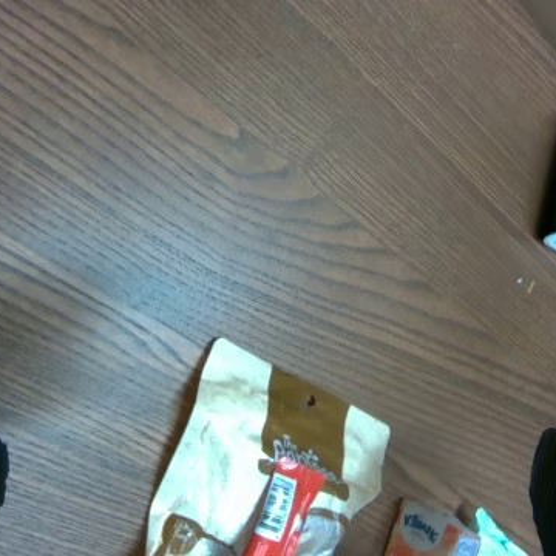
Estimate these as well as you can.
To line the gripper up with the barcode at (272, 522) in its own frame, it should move 0.6 cm to the right and 16.4 cm down.
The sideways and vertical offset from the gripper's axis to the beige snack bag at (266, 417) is 0.3 cm to the right and 12.5 cm down.
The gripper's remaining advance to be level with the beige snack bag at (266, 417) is 15.1 cm.
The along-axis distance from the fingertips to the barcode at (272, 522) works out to 11.3 cm.
